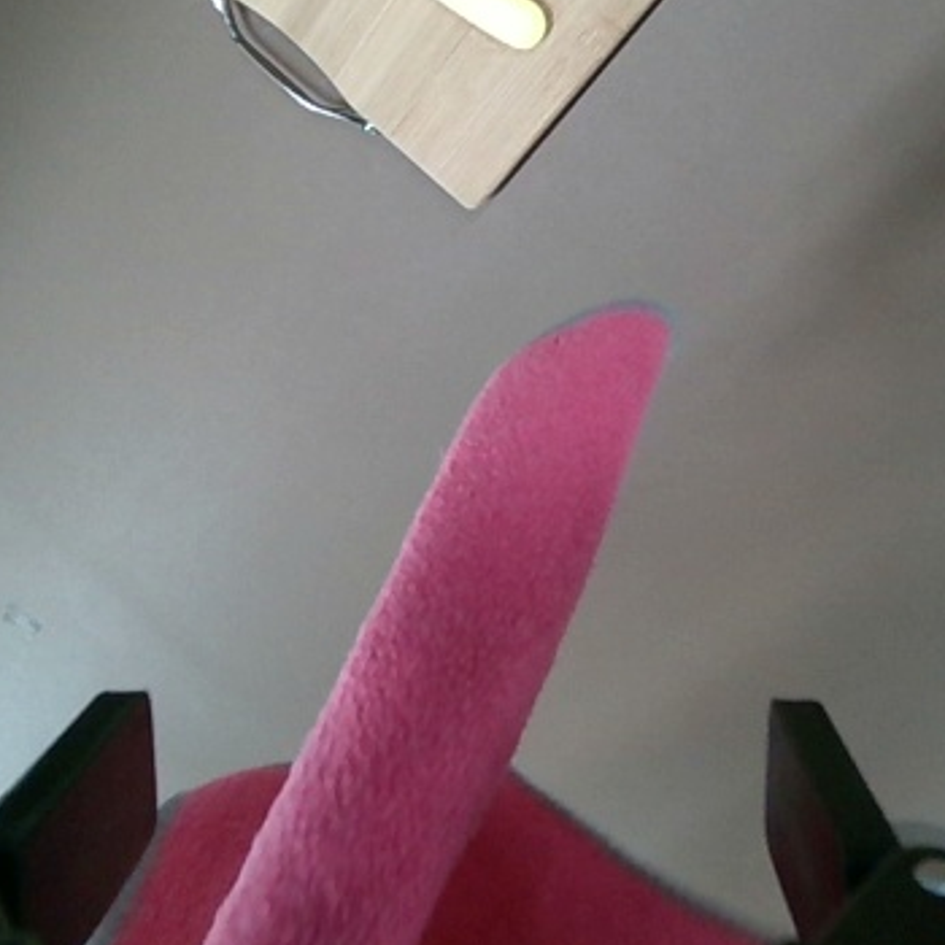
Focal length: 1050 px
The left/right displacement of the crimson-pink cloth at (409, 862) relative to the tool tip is 8 millimeters left.
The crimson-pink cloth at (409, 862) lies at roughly 151 millimeters from the camera.
